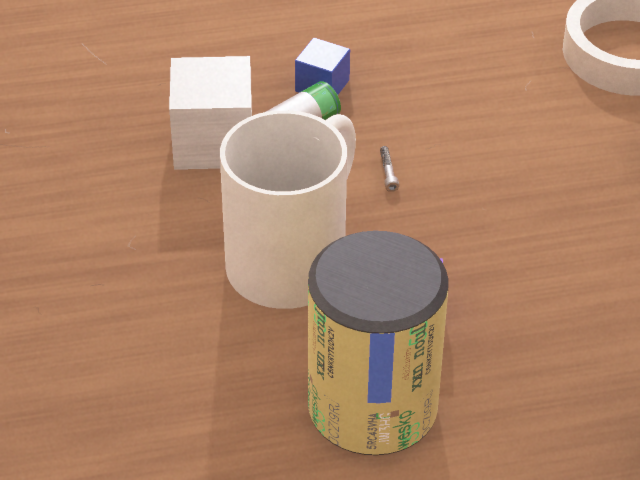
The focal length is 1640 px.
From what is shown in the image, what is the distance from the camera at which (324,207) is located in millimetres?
947

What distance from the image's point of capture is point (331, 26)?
1.192m

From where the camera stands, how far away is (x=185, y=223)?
3.434 feet

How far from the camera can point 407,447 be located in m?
0.915

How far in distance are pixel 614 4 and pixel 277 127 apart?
32.9 centimetres

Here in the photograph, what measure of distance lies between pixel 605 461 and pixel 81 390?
300 millimetres

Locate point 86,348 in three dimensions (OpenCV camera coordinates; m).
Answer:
(-0.138, 0.064, 0.971)

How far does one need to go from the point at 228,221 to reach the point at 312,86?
0.171 meters

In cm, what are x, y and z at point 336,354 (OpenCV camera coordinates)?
(0.9, 6.0, 86.2)

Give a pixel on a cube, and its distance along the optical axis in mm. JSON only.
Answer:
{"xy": [206, 106], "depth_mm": 1048}

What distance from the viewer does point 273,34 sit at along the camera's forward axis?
3.887 ft

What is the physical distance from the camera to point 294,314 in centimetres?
99.2

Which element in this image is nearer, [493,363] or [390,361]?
[390,361]

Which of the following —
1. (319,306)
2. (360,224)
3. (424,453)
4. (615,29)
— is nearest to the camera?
(319,306)

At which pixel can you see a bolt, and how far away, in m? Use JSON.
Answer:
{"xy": [388, 169], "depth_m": 1.072}

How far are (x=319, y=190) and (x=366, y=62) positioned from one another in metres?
0.250

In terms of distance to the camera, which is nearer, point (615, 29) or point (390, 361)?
point (390, 361)

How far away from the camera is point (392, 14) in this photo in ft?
3.945

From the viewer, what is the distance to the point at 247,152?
3.244ft
